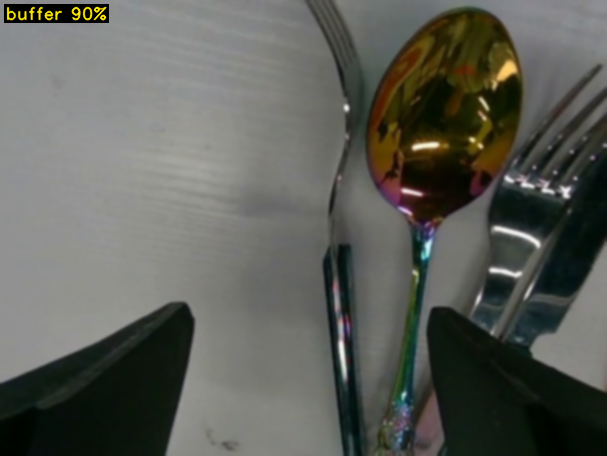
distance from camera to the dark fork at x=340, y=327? 19.0cm
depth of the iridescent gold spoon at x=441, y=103 12.4cm
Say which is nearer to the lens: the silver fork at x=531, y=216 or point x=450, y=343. Point x=450, y=343
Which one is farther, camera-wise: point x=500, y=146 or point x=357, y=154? Point x=357, y=154
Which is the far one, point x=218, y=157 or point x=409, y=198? Point x=218, y=157
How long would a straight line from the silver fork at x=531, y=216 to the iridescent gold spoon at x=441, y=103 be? 6.4cm
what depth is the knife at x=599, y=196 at 16.0cm
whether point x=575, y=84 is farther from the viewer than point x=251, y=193 No
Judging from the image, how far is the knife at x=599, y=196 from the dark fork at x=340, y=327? 9.8cm
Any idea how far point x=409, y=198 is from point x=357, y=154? 2.9cm
